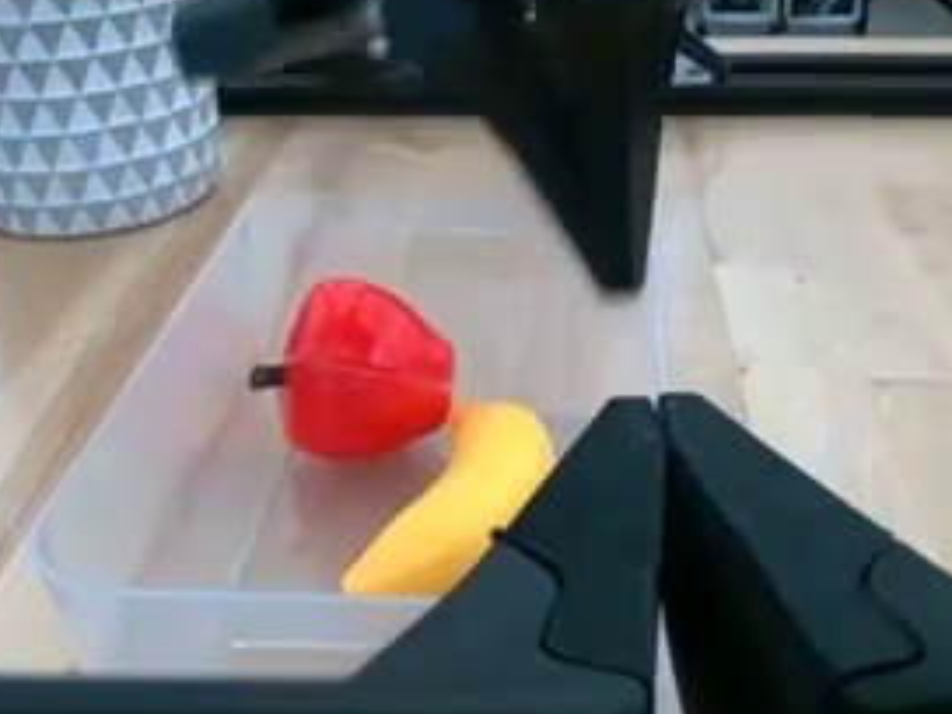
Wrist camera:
### If you rotated this photo by 180 degrees, would the yellow banana seen at (432, 544) be the lower of the two, compared with the red fruit seen at (362, 379)?
No

### Suppose a fan blew on the white faceted pot seen at (89, 141) from the side that faces away from the centre of the picture. Which way would it get pushed, left or right?
Right

